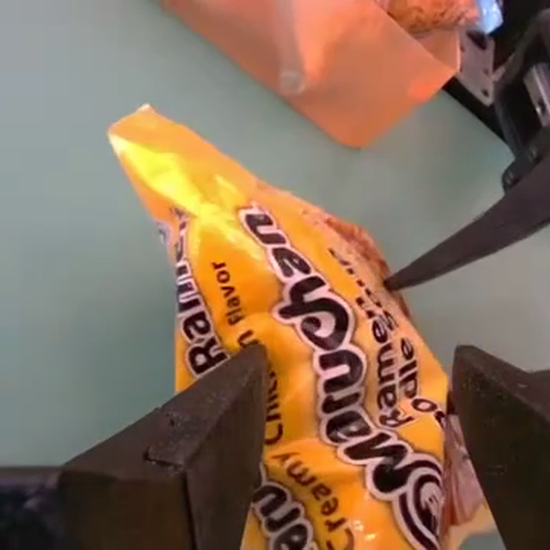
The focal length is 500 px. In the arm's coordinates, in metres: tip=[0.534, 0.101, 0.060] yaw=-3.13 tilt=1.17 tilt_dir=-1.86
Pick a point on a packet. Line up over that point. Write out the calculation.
Packet: at (300, 320)
Going straight down, the gripper lands at: (255, 442)
Error right in the image ≈ -0.018 m, after correcting for the viewing angle (in raw pixels, the point is right of the landing spot)
Error up in the image ≈ 0.003 m
Image right, in the arm's axes = (cos(yaw), sin(yaw)) = (cos(-3.13), sin(-3.13)) = (-1.000, -0.012)
Image up, in the arm's axes = (-sin(yaw), cos(yaw)) = (0.012, -1.000)
Move = error right · image right + error up · image up = -0.018 · (-1.000, -0.012) + 0.003 · (0.012, -1.000) = (0.018, -0.003) m
New position = tip + move = (0.534, 0.101) + (0.018, -0.003) = (0.552, 0.098) m
Length of the move = √(0.018² + (-0.003)²) = 0.018 m
Lined up already (within 0.02 m)? 0.018 < 0.02, so yes
